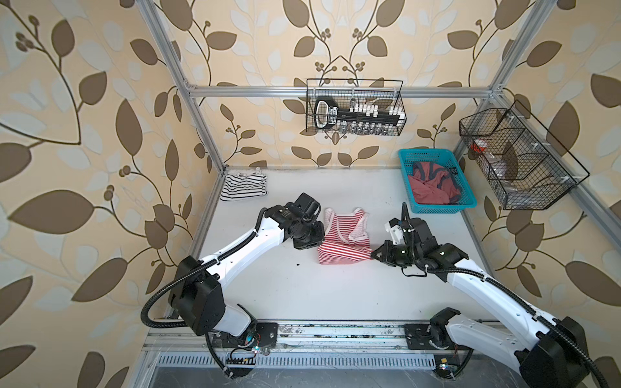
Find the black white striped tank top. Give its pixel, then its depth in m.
(237, 185), 1.132 m
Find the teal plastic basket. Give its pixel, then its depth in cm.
(437, 183), 108.9 cm
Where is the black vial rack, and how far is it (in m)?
(361, 119), 0.849 m
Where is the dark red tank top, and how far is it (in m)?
(430, 183), 1.081 m
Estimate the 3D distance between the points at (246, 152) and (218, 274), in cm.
85.8
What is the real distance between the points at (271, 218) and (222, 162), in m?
0.814
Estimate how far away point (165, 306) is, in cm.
85.4
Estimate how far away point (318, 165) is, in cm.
125.5
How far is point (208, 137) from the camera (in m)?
1.101
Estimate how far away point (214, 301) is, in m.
0.422
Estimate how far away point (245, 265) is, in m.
0.497
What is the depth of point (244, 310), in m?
0.671
